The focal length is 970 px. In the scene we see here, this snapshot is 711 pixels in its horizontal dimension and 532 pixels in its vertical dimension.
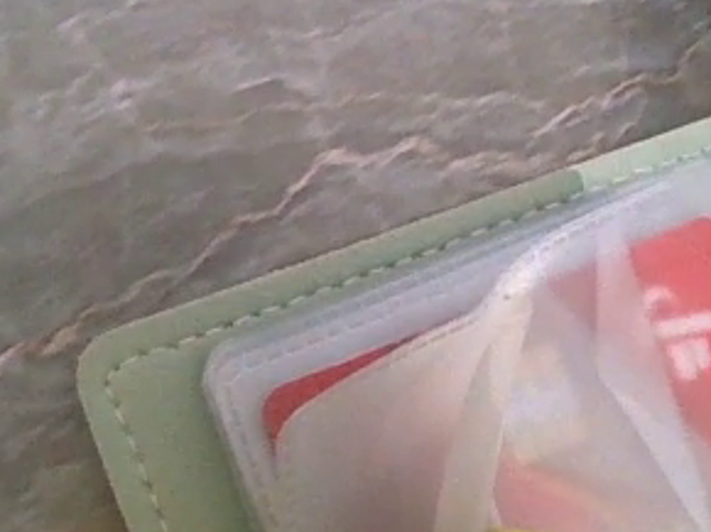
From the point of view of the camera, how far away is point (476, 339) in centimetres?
10.3

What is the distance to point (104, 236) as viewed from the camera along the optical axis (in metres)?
0.10

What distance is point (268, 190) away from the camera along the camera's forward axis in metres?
0.10

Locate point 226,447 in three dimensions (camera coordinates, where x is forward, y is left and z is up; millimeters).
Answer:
(100, 13, -19)

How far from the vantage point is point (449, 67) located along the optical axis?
10.6 cm

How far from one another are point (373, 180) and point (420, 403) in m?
0.02

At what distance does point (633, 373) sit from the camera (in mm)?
108

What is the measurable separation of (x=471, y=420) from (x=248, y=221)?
0.03 meters

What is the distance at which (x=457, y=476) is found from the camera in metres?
0.10

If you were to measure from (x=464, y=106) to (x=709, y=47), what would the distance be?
0.03 m

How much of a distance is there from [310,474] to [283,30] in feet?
0.15

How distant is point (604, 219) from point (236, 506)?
51 millimetres

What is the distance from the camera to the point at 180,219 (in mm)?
100

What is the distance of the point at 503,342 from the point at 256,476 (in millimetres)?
30

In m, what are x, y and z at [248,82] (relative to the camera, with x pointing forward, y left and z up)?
(0.101, 0.011, 0.019)

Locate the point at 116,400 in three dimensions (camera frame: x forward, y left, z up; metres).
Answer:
(0.099, 0.024, -0.014)

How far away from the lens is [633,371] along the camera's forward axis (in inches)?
4.25

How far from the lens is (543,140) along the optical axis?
0.11 m
